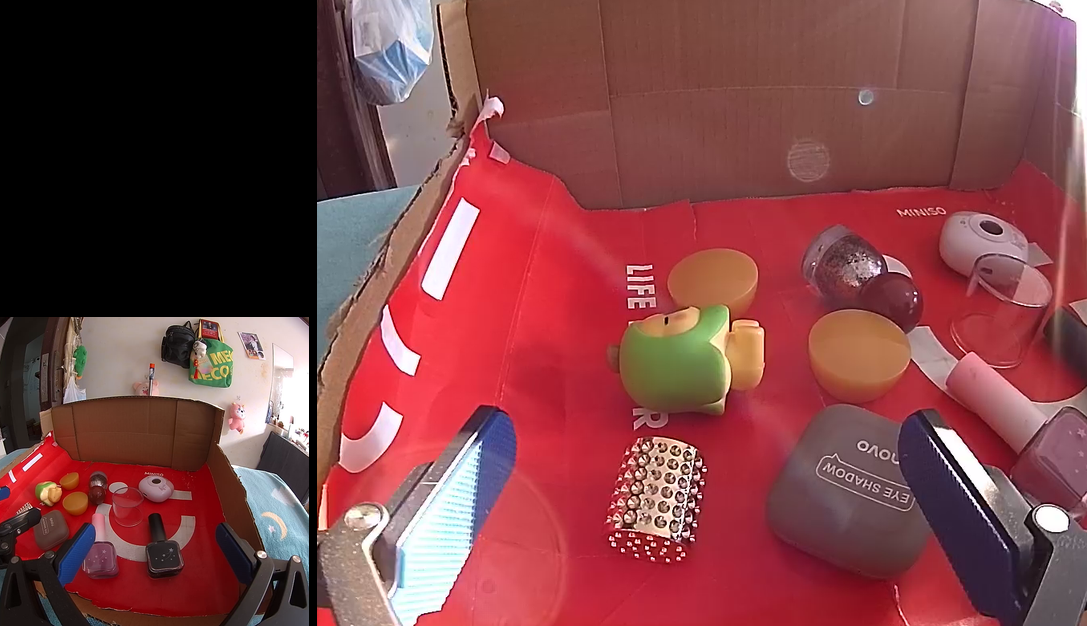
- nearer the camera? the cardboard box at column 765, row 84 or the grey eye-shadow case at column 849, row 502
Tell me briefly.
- The grey eye-shadow case.
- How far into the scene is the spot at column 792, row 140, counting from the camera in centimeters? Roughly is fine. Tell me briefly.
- Around 26 cm.
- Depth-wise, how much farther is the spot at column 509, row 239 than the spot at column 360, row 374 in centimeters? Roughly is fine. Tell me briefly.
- 9 cm, approximately.
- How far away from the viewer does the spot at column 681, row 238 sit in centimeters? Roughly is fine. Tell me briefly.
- 25 cm, roughly.
